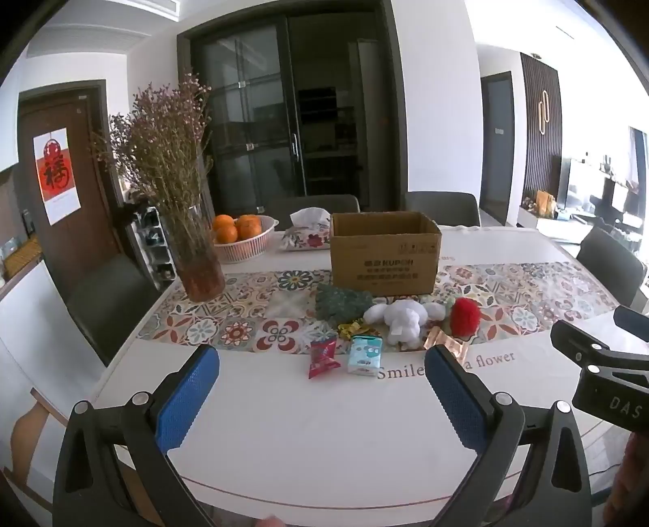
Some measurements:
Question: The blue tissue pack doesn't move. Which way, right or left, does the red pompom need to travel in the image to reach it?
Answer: left

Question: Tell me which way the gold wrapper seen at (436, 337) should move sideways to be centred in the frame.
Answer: left

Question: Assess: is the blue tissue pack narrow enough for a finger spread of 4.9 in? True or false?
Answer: true

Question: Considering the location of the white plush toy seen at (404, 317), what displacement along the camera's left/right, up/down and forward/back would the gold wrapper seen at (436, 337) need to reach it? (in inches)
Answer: 2.2 in left; 1.4 in up; 0.5 in forward

